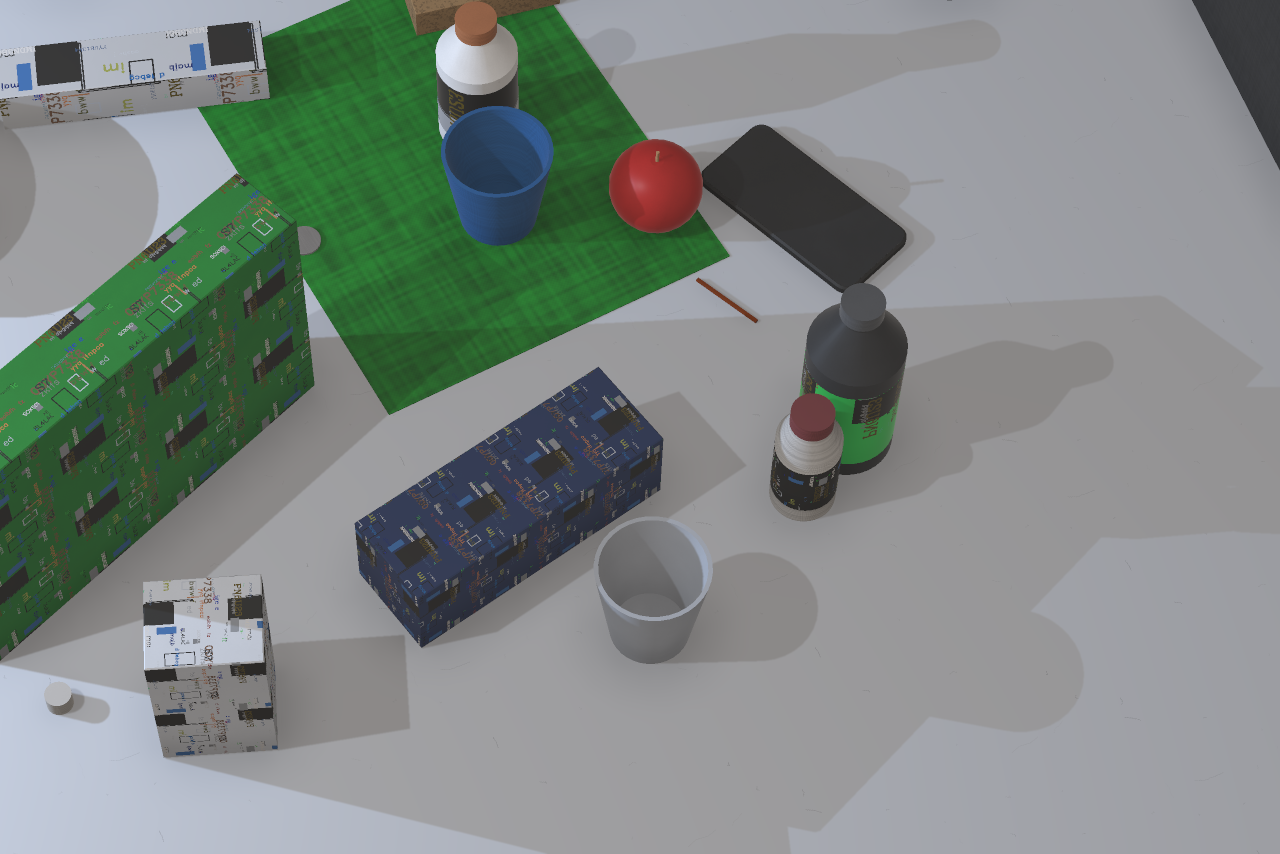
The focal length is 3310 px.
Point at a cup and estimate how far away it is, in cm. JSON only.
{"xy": [652, 586], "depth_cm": 224.0}
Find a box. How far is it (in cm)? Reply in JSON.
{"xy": [509, 506], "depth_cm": 220.1}
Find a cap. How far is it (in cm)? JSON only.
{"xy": [59, 698], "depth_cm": 218.3}
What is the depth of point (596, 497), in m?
2.231
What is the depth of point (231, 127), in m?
2.443
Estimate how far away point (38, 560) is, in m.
2.165
